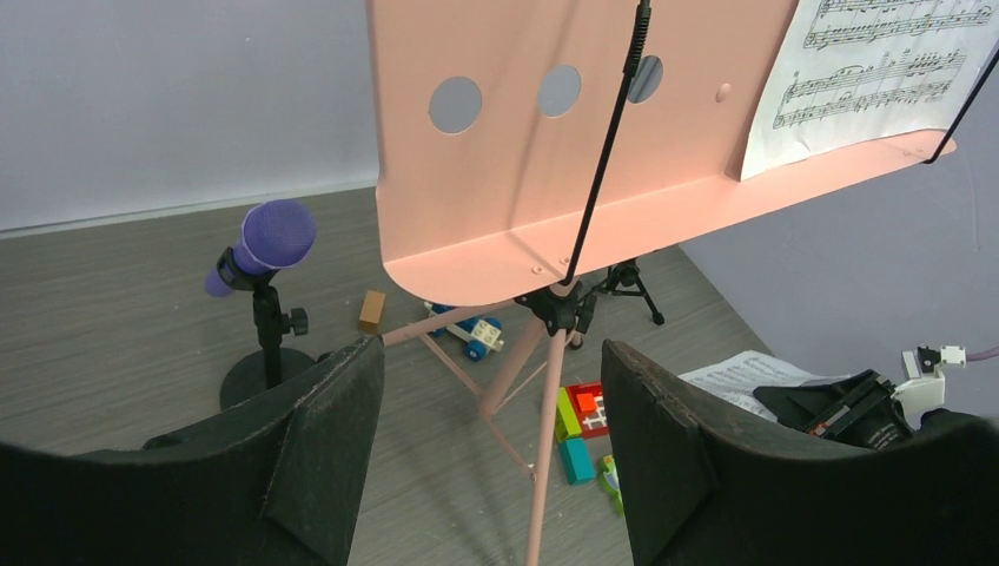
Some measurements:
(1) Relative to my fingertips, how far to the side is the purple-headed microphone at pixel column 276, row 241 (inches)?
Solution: 6 to the left
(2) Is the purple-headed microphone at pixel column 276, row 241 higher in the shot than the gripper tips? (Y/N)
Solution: Y.
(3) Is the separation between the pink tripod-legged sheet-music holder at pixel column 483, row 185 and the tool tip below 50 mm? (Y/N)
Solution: N.
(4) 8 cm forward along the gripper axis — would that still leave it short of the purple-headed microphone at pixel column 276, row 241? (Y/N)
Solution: Y.
